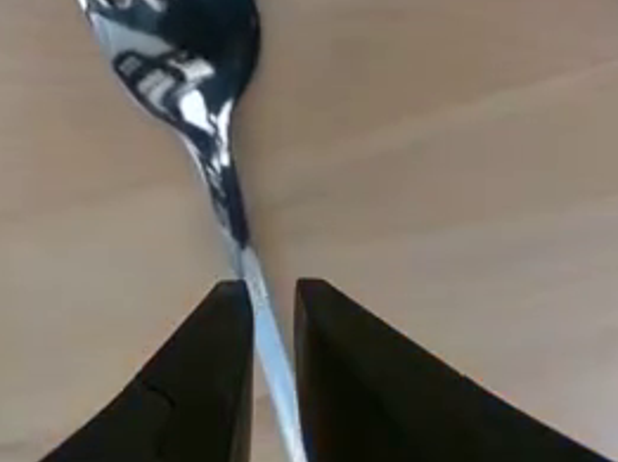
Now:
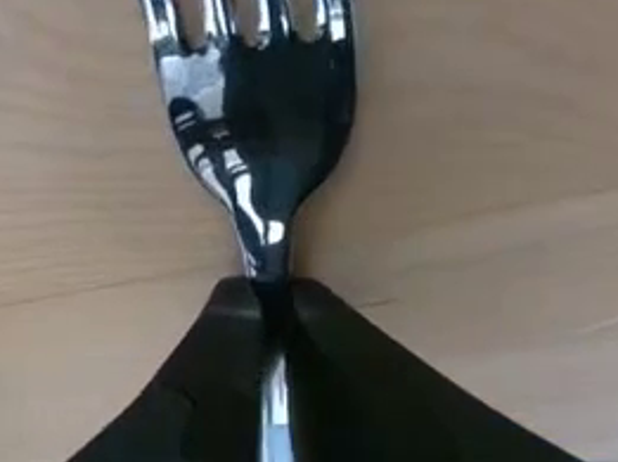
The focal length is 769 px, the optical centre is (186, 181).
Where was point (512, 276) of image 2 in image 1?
[417, 169]
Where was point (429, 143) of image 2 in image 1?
[343, 60]
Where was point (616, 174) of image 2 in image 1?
[496, 78]
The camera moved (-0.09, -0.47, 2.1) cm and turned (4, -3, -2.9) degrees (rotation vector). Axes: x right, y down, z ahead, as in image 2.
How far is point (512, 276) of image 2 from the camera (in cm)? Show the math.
Same point in image 1: (417, 169)
Lens distortion: small
With the camera's turn undone = (417, 169) rotated by (-4, 3, 2.9) degrees = (461, 236)
Disparity in x = 461 - 512 = -51 px
Pixels from centre = 461 - 186 = 275 px
Depth = (focal length × move right - pixels from centre × move ahead) / disparity = (769 × (-0.09) - 275 × 2.1) / (-51) = (-69.21 - 577.5) / (-51) = -646.71 / (-51) = 12.7 cm
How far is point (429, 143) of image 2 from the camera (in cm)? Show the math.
Same point in image 1: (343, 60)
Lens distortion: small
With the camera's turn undone = (343, 60) rotated by (-4, 3, 2.9) degrees = (389, 122)
Disparity in x = 389 - 429 = -40 px
Pixels from centre = 389 - 186 = 203 px
Depth = (focal length × move right - pixels from centre × move ahead) / disparity = (769 × (-0.09) - 203 × 2.1) / (-40) = (-69.21 - 426.3) / (-40) = -495.51 / (-40) = 12.4 cm
